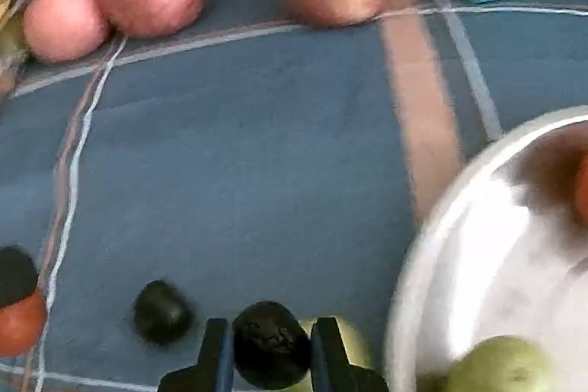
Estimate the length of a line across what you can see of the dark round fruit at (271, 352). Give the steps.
Actual span ≈ 2.4 cm
Edges: (271, 301), (271, 390)
Span in the image = 390 − 301 = 89 px
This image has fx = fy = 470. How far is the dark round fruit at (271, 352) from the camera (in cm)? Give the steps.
Depth = focal length × actual span ÷ span in the image = 470 × 2.4 ÷ 89 = 12.7 cm
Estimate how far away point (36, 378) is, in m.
0.209
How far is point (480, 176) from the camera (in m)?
0.173
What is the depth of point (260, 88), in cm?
26.1
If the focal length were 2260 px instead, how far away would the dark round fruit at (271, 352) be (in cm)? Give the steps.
Depth = focal length × actual span ÷ span in the image = 2260 × 2.4 ÷ 89 = 60.9 cm
